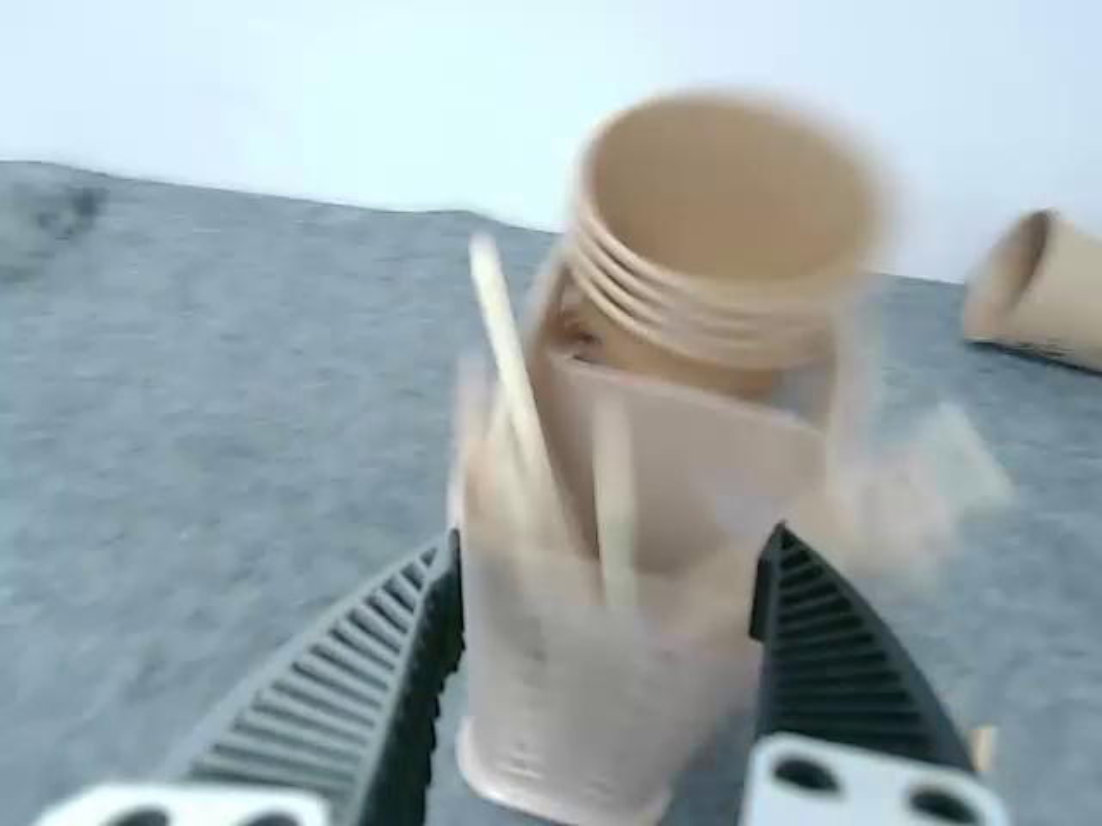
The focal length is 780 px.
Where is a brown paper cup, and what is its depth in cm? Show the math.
Pixel: (1035, 293)
Opposite edges: (1029, 350), (1061, 218)
Apparent size = sqrt((1061 - 1029)**2 + (350 - 218)**2) = 136 px
Actual size ~ 6.5 cm
Depth = focal length * actual size / apparent size = 780 * 6.5 / 136 = 37.3 cm
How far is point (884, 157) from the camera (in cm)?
40.0
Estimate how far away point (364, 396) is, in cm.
31.3
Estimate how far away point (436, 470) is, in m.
0.299
